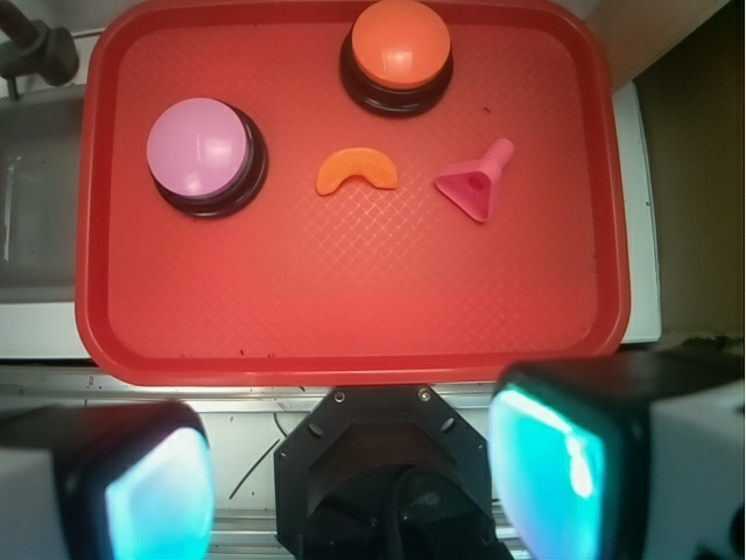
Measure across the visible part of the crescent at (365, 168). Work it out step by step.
Physical size: about 5.7 cm
Opposite edges: (318, 173), (396, 166)
Size in the image = sqrt((396 - 318)^2 + (173 - 166)^2) = 78 px
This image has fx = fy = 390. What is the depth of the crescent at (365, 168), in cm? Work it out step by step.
Depth = focal length * physical size / size in the image = 390 * 5.7 / 78 = 28.5 cm
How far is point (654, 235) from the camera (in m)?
0.321
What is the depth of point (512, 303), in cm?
29.2
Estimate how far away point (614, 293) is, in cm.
28.5
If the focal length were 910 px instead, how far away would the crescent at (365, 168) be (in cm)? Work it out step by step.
Depth = focal length * physical size / size in the image = 910 * 5.7 / 78 = 66.5 cm
